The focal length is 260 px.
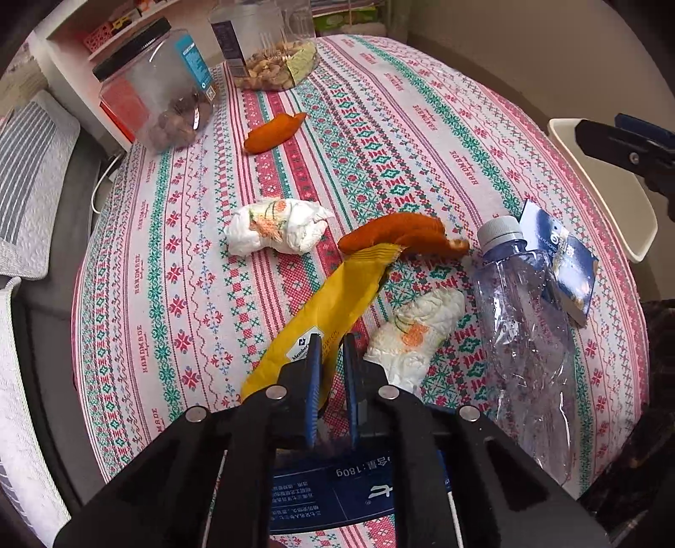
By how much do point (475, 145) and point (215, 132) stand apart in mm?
272

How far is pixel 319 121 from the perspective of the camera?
228 mm

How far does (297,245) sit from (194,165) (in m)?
0.176

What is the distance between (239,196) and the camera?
0.205 m

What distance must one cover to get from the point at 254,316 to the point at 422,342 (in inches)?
4.30

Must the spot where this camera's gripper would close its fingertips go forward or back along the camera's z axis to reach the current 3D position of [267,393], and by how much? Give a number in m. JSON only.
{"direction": "back", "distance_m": 0.055}

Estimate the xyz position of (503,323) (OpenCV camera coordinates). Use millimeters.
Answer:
(114, 30, 144)

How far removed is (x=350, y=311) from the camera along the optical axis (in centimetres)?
13.5

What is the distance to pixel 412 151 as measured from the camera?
0.202m

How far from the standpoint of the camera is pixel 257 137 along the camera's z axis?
8.42 inches

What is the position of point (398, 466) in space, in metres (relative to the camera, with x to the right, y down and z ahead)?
(0.016, 0.045, 0.049)

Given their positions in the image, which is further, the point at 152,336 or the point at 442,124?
the point at 442,124

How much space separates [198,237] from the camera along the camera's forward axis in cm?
19.6

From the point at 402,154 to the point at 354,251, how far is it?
10.6cm

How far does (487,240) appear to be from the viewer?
139mm

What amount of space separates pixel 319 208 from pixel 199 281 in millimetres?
108

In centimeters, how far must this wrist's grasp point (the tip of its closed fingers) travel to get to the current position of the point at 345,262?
4.9

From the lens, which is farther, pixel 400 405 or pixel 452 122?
pixel 452 122

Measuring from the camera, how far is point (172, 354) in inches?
6.62

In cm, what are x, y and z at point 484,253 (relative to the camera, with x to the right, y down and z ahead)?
(9.7, -1.6, 14.5)

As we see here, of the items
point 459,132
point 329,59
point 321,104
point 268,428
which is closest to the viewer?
point 268,428

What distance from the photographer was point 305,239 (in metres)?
0.159

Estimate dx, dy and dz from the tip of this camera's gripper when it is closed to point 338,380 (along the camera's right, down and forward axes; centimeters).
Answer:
(0.4, 2.9, 2.3)

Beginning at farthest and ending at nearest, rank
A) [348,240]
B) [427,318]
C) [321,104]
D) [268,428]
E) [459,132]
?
[321,104] > [459,132] > [348,240] > [427,318] > [268,428]

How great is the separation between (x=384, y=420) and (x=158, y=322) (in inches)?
7.59

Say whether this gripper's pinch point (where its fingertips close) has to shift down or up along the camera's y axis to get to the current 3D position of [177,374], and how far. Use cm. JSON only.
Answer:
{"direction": "down", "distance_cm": 3.8}

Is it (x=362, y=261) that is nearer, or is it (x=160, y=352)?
(x=362, y=261)
